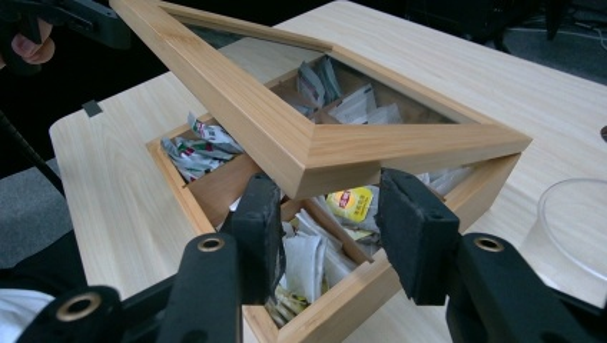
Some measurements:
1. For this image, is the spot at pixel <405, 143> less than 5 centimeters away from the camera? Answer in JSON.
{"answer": false}
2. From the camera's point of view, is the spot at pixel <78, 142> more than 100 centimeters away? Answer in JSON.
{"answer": false}
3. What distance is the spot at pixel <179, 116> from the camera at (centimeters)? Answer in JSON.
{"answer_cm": 44.7}
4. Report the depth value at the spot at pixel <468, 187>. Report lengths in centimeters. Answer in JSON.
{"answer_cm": 21.9}
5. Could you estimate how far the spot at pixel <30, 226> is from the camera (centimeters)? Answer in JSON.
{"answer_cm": 117.6}
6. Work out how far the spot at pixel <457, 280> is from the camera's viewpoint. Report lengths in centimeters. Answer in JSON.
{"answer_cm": 6.7}
